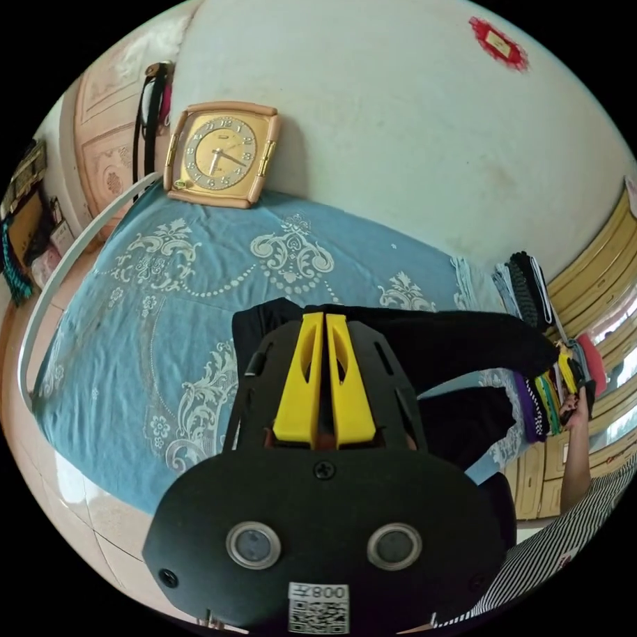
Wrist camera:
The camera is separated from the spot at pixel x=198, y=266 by 21.4 inches.
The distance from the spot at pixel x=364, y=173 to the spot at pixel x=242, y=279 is 29.2 inches.
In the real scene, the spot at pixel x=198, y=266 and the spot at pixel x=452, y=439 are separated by 38.5 inches, point to point.
